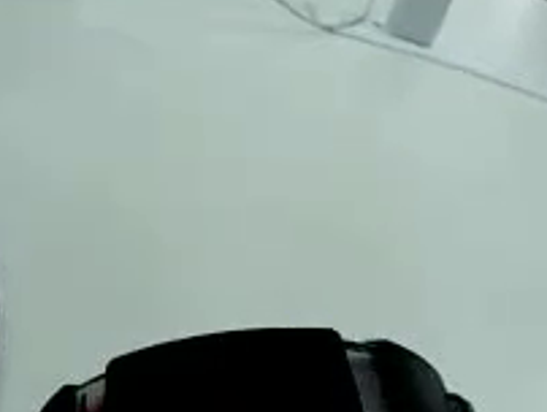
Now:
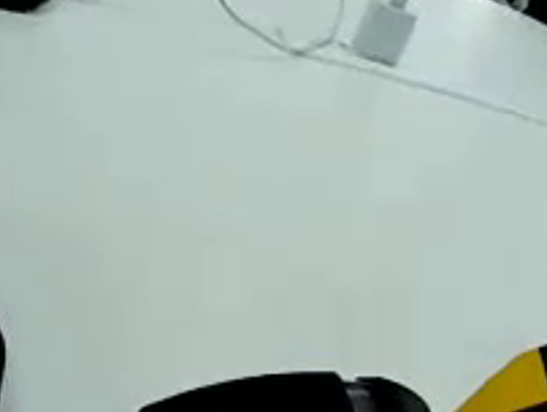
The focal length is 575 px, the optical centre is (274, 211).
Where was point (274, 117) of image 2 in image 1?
[302, 91]
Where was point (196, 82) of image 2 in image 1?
[222, 54]
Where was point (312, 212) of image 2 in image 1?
[337, 186]
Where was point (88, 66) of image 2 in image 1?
[111, 35]
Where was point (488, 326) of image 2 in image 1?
[518, 311]
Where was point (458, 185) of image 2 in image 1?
[491, 167]
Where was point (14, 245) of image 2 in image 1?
[22, 206]
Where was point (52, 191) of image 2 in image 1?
[65, 154]
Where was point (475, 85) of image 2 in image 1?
[511, 70]
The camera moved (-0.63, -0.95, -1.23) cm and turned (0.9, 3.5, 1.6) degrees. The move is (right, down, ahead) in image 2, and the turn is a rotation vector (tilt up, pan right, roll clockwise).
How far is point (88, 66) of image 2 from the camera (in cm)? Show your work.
Match in image 1: (111, 35)
Lens distortion: too large to triangulate
Estimated depth: about 34.3 cm
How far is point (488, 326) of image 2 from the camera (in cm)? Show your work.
Match in image 1: (518, 311)
Lens distortion: too large to triangulate
Estimated depth: about 27.0 cm
